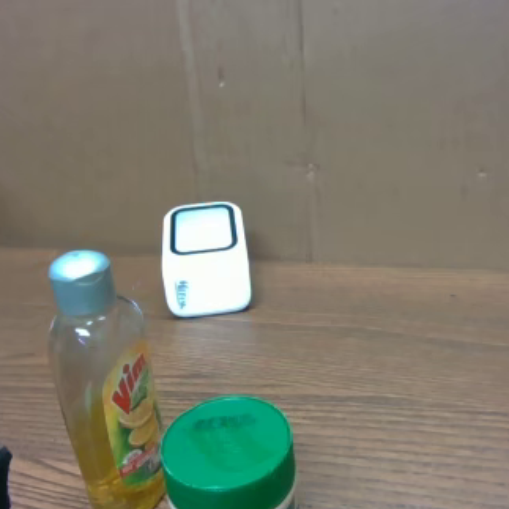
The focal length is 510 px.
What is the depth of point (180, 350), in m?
0.485
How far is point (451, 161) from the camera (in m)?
0.555
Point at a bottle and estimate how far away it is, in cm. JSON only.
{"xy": [100, 361], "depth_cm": 27.1}
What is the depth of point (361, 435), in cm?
36.5
